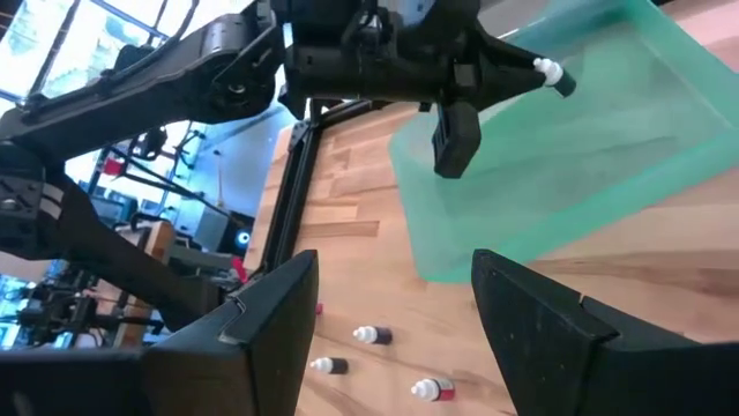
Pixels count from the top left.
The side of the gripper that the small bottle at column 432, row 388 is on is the right.
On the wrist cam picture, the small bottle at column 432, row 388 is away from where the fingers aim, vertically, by 21.6 cm down.
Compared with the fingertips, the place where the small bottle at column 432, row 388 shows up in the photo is lower.
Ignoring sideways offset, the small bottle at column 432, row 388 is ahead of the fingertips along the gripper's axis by 16.3 cm.
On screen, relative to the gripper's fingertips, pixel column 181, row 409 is lower.
